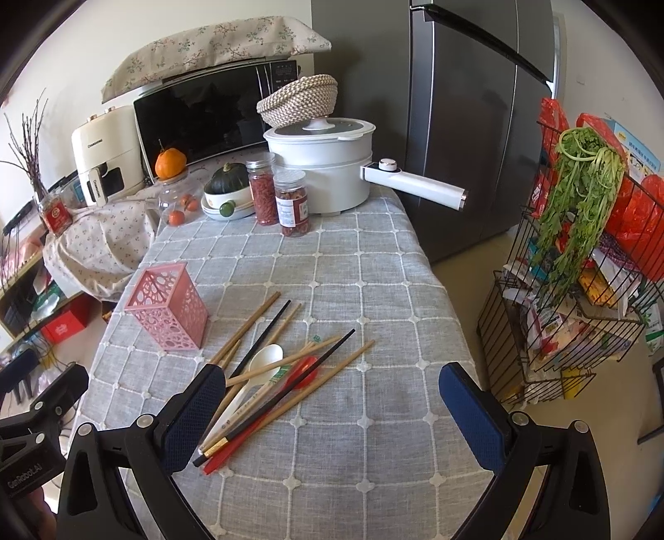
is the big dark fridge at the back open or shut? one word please shut
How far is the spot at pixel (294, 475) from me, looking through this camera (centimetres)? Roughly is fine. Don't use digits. Twenty centimetres
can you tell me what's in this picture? a table with a grey checked cloth holds chopsticks, spoons, a pink holder, jars and a white pot, with a microwave and a fridge behind it and black gripper jaws in front.
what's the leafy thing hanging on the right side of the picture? it's a bunch of leafy green vegetables or herbs draped over a wire rack.
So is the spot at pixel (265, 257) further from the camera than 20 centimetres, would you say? Yes
